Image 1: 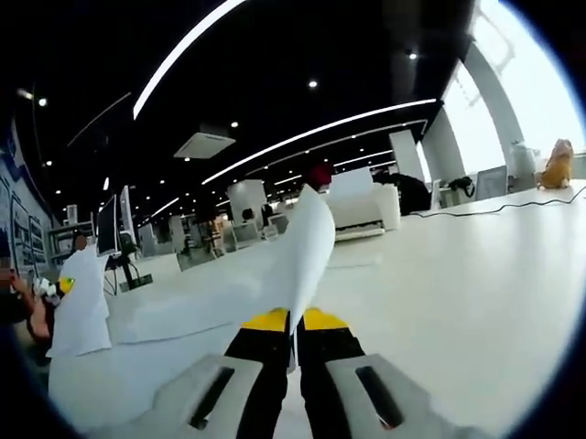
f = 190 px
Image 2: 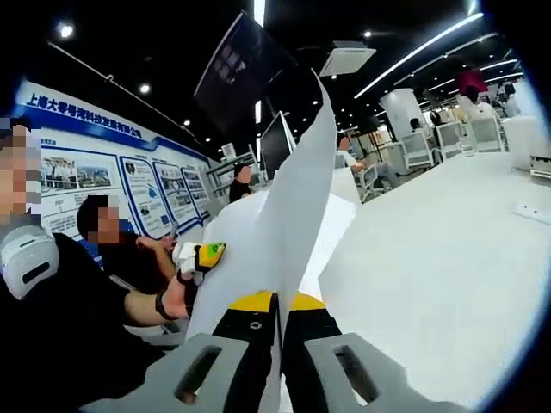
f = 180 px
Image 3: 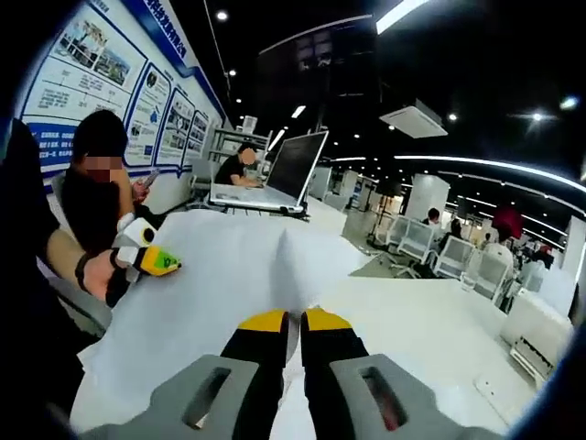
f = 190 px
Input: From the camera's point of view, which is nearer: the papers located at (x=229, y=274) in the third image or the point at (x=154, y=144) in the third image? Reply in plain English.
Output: The papers located at (x=229, y=274) in the third image, I think.
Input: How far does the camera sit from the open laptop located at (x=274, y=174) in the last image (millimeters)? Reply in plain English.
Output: About 782 millimeters from the camera.
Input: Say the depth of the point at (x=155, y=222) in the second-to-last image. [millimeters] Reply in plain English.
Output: 1841 millimeters or so.
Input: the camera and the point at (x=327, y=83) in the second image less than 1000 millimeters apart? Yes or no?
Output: no
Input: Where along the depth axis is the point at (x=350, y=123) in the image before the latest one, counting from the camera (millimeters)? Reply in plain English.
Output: It's roughly 4475 millimeters from the lens.
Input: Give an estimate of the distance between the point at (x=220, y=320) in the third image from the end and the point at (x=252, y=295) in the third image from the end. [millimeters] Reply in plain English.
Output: Straight line: 92 millimeters.
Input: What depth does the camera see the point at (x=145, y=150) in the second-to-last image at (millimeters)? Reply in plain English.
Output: Depth: 2040 millimeters.
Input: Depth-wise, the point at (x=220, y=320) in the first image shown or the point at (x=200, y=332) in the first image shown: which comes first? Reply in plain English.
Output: The point at (x=200, y=332) in the first image shown is closest.
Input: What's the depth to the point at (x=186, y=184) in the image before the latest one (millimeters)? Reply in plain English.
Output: Close to 3213 millimeters.
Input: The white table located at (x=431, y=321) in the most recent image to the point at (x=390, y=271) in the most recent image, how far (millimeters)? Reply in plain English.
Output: I get 2857 millimeters.
